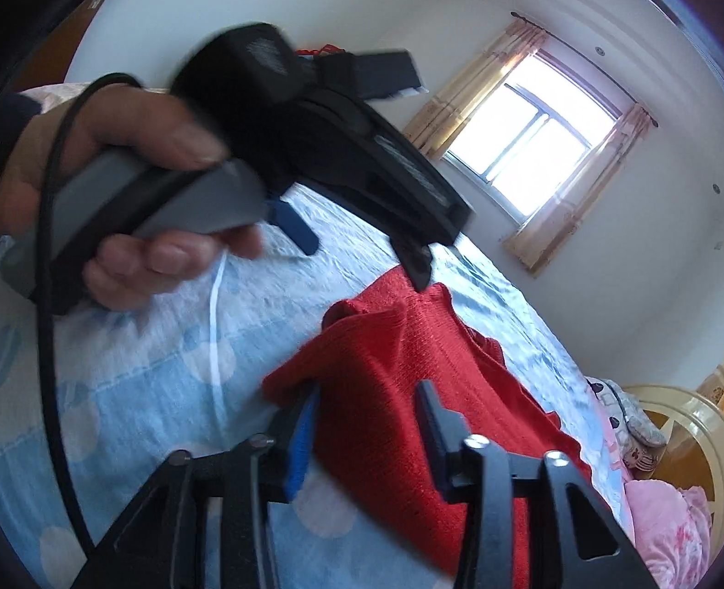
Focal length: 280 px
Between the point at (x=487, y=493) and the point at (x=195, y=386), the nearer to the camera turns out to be the point at (x=487, y=493).
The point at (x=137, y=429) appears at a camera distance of 65 millimetres.
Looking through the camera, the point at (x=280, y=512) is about 75 millimetres away.
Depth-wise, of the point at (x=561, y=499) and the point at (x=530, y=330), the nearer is the point at (x=561, y=499).
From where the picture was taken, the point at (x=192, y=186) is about 82 millimetres away.
